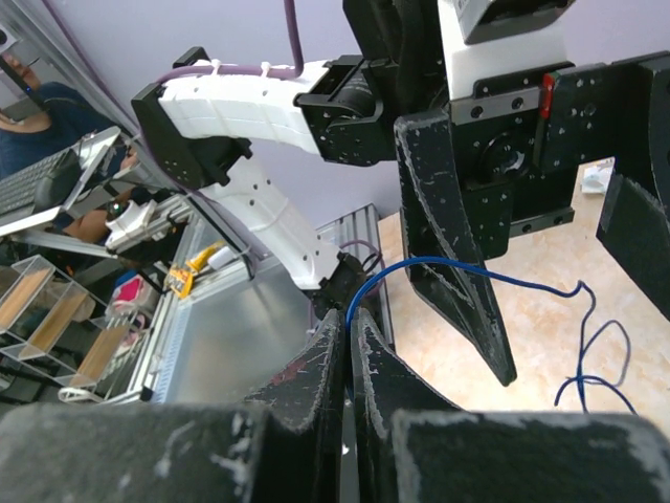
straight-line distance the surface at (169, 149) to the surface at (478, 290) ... 0.391 meters.
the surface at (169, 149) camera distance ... 0.481 meters.
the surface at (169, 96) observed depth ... 0.432 meters.
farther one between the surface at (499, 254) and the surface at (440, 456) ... The surface at (499, 254).
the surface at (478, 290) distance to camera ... 0.193 meters.
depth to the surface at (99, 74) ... 0.772 meters.
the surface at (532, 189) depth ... 0.246 meters.
